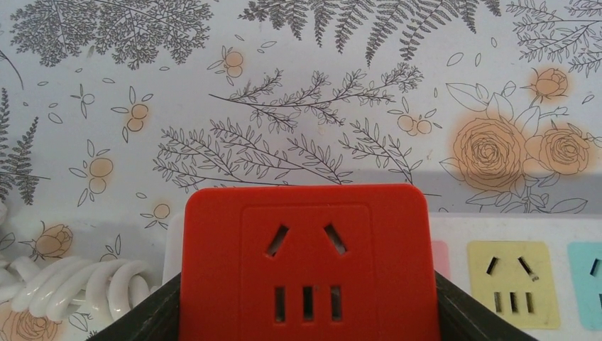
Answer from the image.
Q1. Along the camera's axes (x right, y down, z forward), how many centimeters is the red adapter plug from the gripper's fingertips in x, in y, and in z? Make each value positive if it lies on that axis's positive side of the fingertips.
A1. (0.0, -1.4, -2.4)

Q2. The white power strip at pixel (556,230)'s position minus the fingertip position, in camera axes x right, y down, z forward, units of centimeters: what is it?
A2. (10.8, -0.8, 3.6)

